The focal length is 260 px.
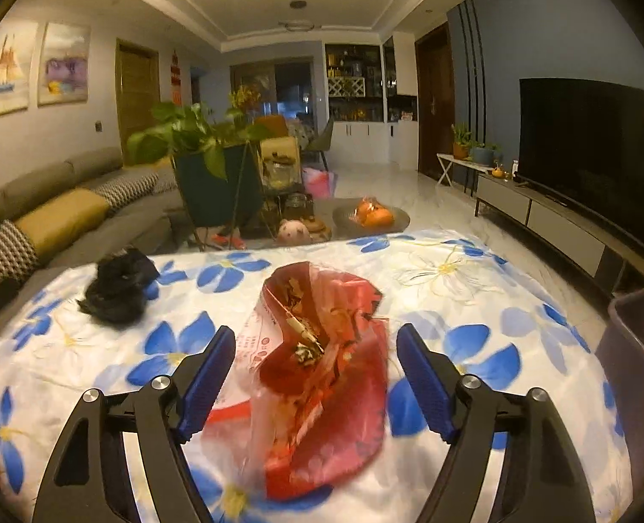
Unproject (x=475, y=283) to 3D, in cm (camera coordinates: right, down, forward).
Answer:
(14.2, 2.0, 21.4)

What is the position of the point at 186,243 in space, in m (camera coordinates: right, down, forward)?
(-0.427, -0.059, 0.748)

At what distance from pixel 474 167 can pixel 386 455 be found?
2.500m

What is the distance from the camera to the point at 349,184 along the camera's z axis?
9.972 feet

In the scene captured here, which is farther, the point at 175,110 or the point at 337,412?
the point at 175,110

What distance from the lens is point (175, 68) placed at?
8.436 ft

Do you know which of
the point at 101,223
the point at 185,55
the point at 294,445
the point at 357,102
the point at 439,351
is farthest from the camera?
the point at 357,102

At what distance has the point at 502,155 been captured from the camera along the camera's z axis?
1900 millimetres

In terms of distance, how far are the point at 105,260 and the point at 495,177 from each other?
7.733ft

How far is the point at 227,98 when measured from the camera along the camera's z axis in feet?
12.764

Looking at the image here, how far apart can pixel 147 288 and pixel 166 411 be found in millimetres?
244

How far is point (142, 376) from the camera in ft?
0.501

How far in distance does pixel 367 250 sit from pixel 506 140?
247.1 centimetres

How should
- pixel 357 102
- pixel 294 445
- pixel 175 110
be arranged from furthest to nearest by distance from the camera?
pixel 357 102
pixel 175 110
pixel 294 445

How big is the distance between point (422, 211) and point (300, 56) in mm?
3691

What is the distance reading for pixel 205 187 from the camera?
1.427 feet

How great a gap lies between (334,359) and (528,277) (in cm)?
25.9

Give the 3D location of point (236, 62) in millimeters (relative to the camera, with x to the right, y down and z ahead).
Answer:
(-1503, -3580, 3537)

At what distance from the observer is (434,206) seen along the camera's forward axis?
7.406ft

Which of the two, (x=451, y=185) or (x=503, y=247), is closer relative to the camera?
(x=503, y=247)

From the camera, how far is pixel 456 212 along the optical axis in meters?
2.082

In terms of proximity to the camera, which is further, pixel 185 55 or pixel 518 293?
pixel 185 55

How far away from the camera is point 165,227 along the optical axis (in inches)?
49.08
